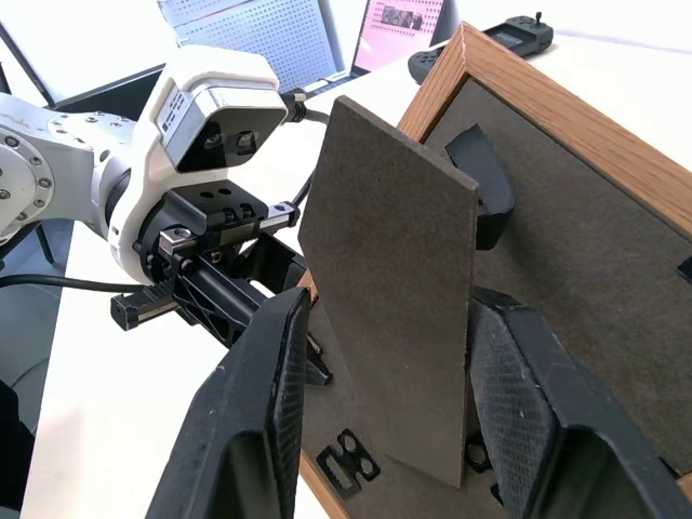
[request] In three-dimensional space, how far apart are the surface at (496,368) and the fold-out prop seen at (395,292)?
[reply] From the surface at (496,368) to the fold-out prop seen at (395,292) it is 3 cm.
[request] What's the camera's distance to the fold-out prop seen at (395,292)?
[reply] As far as I can tell, the fold-out prop seen at (395,292) is 10 cm from the camera.
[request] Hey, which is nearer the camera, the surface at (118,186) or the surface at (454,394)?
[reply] Looking at the surface at (118,186) and the surface at (454,394), what sits nearer the lens is the surface at (454,394).
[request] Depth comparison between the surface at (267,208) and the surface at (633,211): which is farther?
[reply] Between the surface at (267,208) and the surface at (633,211), the object deeper in the scene is the surface at (267,208).
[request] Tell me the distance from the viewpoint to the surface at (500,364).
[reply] The surface at (500,364) appears at a camera distance of 8 cm.
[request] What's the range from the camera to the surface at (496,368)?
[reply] The surface at (496,368) has a depth from the camera of 8 cm.
